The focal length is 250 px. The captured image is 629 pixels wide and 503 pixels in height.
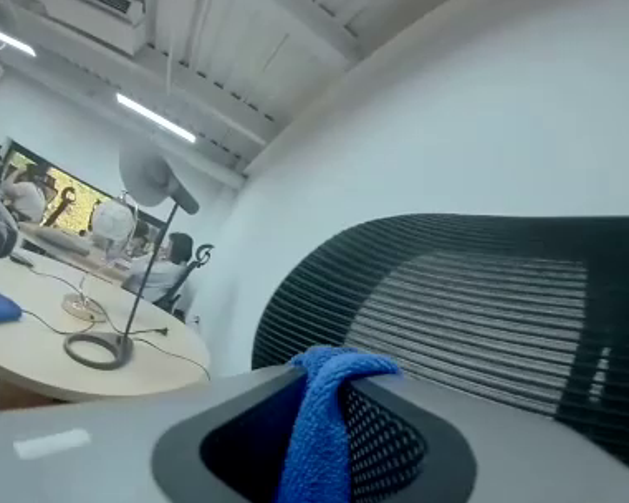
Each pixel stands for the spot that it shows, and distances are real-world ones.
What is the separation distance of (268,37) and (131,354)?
2.50m

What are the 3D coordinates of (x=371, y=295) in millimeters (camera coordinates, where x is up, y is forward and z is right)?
(-24, 131, 30)

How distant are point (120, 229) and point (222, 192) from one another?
3.43 meters

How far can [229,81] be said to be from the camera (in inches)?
96.68

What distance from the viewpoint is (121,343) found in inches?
22.13

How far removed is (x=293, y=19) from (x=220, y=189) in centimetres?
295.8

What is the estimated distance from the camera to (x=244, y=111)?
2.75 meters

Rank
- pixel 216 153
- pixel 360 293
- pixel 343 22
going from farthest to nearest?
pixel 216 153 → pixel 343 22 → pixel 360 293

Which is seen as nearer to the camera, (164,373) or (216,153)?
(164,373)

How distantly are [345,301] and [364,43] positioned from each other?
7.051 ft

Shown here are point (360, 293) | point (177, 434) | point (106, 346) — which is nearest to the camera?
point (177, 434)

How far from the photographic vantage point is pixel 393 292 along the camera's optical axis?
0.414ft

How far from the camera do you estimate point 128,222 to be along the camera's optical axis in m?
0.70

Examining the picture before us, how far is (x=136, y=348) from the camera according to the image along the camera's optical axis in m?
0.61

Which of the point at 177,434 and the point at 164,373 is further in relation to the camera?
the point at 164,373

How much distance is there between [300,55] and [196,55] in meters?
1.29

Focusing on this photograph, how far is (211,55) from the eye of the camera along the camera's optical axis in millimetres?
2136

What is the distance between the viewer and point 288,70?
81.90 inches

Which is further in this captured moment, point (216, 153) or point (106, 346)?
point (216, 153)

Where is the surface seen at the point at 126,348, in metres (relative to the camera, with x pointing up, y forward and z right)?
(-0.267, 0.571, -0.512)

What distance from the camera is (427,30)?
1033 millimetres

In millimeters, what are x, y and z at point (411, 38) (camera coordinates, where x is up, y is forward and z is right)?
(1240, 1123, 561)

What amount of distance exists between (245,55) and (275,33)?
47.5 centimetres
